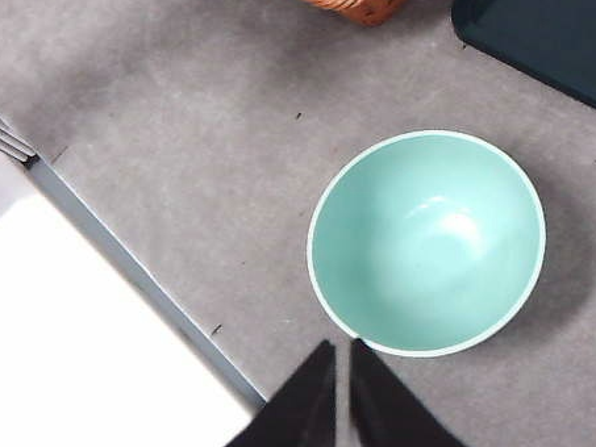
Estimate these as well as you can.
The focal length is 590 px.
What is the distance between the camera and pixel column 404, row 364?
About 330 millimeters
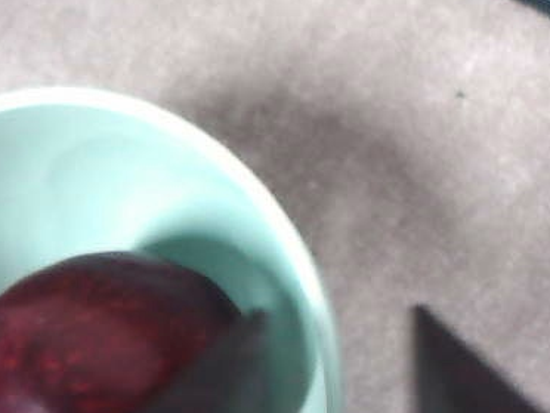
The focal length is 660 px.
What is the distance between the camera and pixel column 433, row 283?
About 164 millimeters
